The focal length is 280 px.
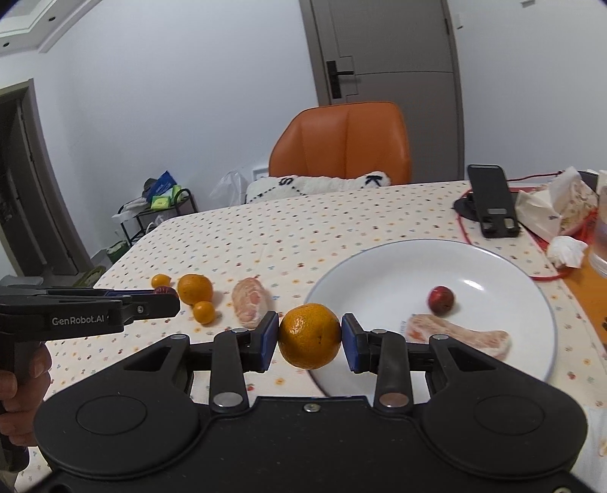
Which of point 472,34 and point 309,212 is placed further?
point 472,34

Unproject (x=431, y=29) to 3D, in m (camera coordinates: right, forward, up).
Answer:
(0.707, 1.184, 1.315)

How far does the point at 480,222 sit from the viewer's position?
33.4 cm

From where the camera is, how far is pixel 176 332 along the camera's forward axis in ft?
0.916

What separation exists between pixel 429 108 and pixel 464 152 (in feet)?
1.202

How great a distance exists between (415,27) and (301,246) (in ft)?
5.441

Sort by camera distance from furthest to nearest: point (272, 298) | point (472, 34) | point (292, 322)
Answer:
1. point (472, 34)
2. point (272, 298)
3. point (292, 322)

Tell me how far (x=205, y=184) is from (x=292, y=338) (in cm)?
198.0

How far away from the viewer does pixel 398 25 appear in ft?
3.970

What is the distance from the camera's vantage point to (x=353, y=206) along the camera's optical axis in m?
0.480

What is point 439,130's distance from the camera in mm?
1526

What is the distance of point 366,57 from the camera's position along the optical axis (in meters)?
1.350

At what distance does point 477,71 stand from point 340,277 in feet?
4.976

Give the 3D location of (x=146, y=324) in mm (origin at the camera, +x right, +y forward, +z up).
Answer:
(-205, 298, -90)

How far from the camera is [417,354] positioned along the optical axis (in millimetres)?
87

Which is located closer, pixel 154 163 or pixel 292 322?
pixel 292 322

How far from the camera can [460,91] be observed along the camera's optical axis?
135.6 centimetres

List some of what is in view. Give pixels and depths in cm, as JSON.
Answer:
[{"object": "white plate", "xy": [379, 273], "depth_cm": 27.5}, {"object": "padded orange chair", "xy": [342, 144], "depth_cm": 83.6}, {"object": "small red fruit", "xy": [441, 300], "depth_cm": 22.2}]
